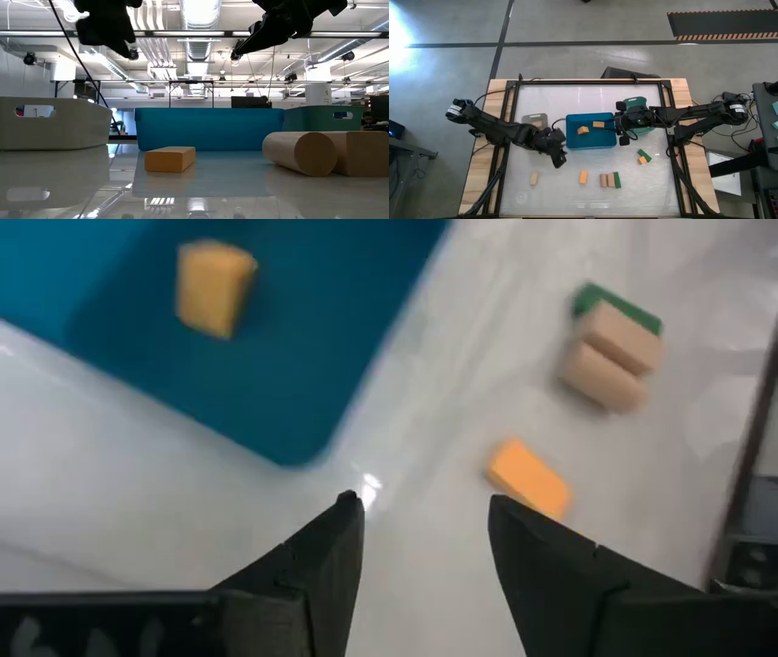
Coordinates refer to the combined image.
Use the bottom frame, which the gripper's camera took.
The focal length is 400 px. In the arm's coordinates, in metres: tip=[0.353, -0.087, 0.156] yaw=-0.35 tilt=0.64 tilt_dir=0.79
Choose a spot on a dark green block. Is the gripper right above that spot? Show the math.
Dark green block: pixel (615, 306)
Spot straight below the gripper: (338, 521)
Offset right in the image ≈ 0.217 m
Offset up in the image ≈ 0.173 m
Image right, in the arm's axes = (cos(yaw), sin(yaw)) = (cos(-0.35), sin(-0.35)) = (0.939, -0.343)
Image up, in the arm's axes = (-sin(yaw), cos(yaw)) = (0.343, 0.939)
Move = offset right × image right + offset up × image up = 0.217 × (0.939, -0.343) + 0.173 × (0.343, 0.939) = (0.263, 0.088) m
Goal = tip + move = (0.353, -0.087) + (0.263, 0.088) = (0.616, 0.001) m
Length of the move = √(0.263² + 0.088²) = 0.277 m
Lined up (within 0.02 m)? 0.277 ≥ 0.02, so no
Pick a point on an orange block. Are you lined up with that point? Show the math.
Orange block: pixel (532, 481)
Spot straight below the gripper: (338, 521)
Offset right in the image ≈ 0.131 m
Offset up in the image ≈ 0.029 m
Image right, in the arm's axes = (cos(yaw), sin(yaw)) = (cos(-0.35), sin(-0.35)) = (0.939, -0.343)
Image up, in the arm's axes = (-sin(yaw), cos(yaw)) = (0.343, 0.939)
Move = offset right × image right + offset up × image up = 0.131 × (0.939, -0.343) + 0.029 × (0.343, 0.939) = (0.133, -0.018) m
Goal = tip + move = (0.353, -0.087) + (0.133, -0.018) = (0.486, -0.105) m
Length of the move = √(0.133² + (-0.018)²) = 0.134 m
Lined up (within 0.02 m)? 0.134 ≥ 0.02, so no
